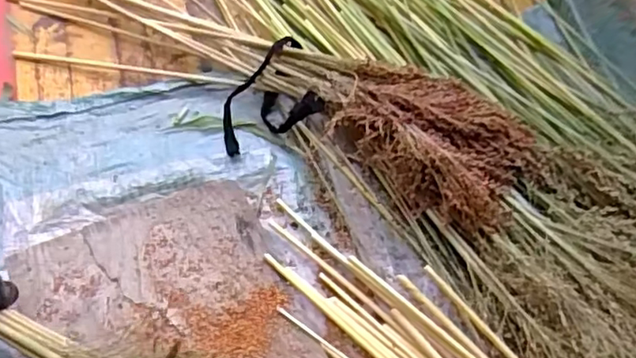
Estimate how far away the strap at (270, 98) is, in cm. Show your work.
Edge pixels: (225, 149), (325, 101)
True size ≈ 15.6 cm
Size in pixels = √((325 - 225)² + (149 - 101)²) = 111 px
Focal length ≈ 600 px
Distance from the camera = focal length × true size / size in pixels = 600 × 15.6 / 111 = 84.3 cm
